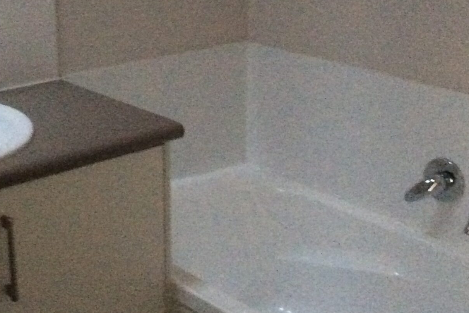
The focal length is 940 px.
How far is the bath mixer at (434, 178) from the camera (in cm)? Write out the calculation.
Edges: (405, 191), (463, 191)
True size ≈ 14.9 cm
Size in the image = 463 − 405 = 58 px
Distance from the camera = focal length × true size ÷ size in the image = 940 × 14.9 ÷ 58 = 241.5 cm
